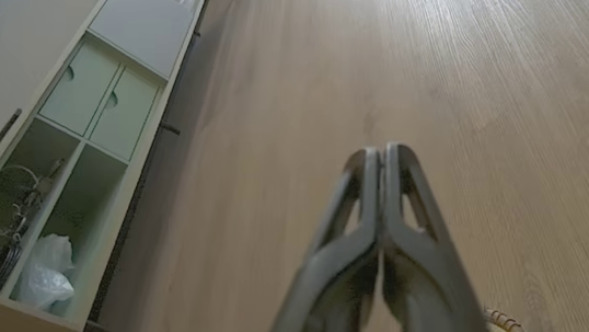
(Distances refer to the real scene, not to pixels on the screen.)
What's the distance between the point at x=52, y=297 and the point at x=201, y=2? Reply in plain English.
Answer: It comes to 1446 mm.
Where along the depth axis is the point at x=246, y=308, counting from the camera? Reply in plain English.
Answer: That's 1131 mm.
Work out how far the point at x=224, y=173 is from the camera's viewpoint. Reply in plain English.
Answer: I'd estimate 1597 mm.
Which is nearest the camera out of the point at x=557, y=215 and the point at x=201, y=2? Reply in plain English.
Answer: Pretty sure it's the point at x=557, y=215.
